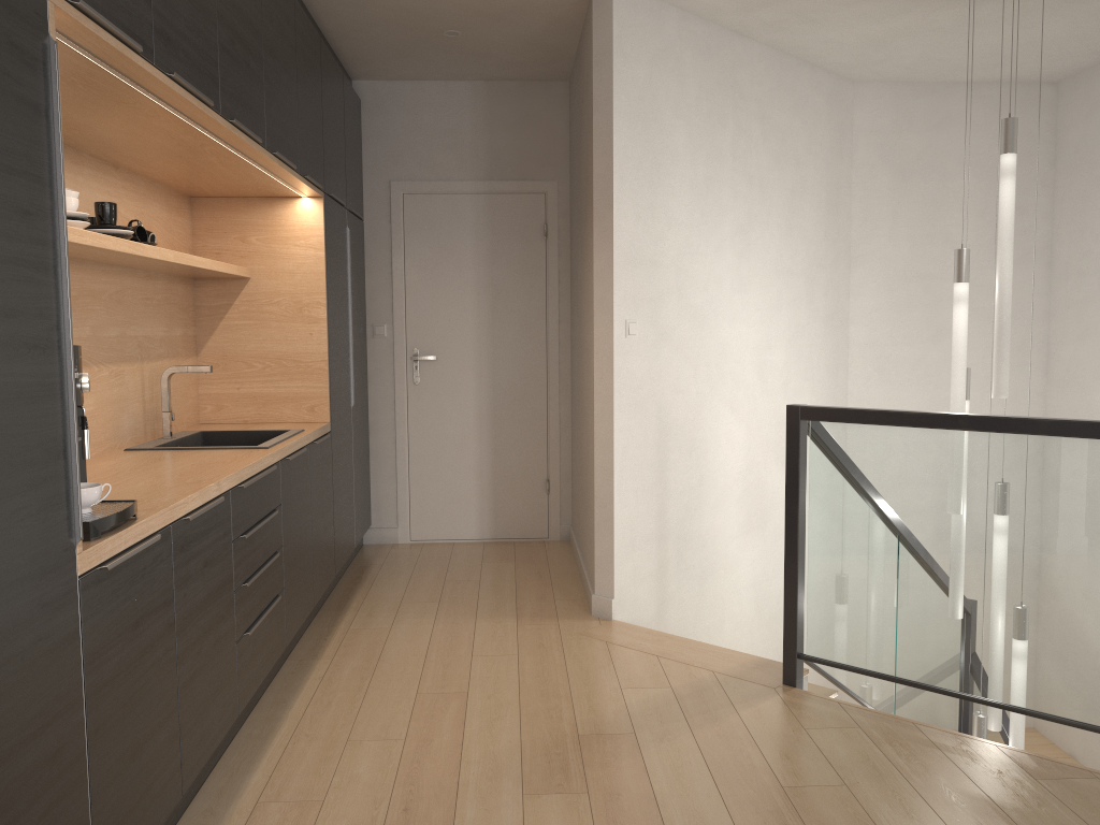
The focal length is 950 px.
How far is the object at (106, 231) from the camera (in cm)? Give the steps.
Edges: (84, 230), (133, 232)
Actual span ≈ 15.7 cm
Span in pixels = √((133 − 84)² + (232 − 230)²) = 49 px
Depth = focal length × actual span ÷ span in pixels = 950 × 15.7 ÷ 49 = 304.4 cm
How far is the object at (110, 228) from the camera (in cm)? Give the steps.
Edges: (85, 228), (132, 230)
Actual span ≈ 14.8 cm
Span in pixels = √((132 − 85)² + (230 − 228)²) = 47 px
Depth = focal length × actual span ÷ span in pixels = 950 × 14.8 ÷ 47 = 299.1 cm
